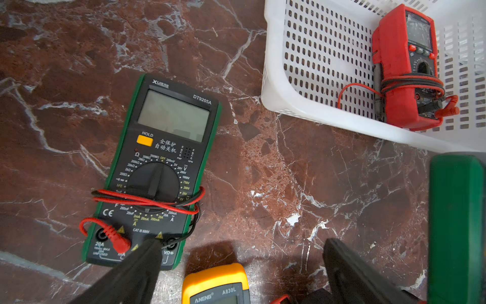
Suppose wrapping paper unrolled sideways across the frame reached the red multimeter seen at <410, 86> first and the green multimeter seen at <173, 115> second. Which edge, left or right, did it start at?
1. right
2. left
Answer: 1.
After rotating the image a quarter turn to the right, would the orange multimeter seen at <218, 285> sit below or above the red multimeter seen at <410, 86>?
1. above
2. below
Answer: 1.
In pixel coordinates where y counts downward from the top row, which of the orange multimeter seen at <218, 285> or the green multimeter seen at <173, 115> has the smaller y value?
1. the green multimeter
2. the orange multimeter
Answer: 1.
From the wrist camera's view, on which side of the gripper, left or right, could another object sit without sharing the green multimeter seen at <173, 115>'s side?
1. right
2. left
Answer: 1.
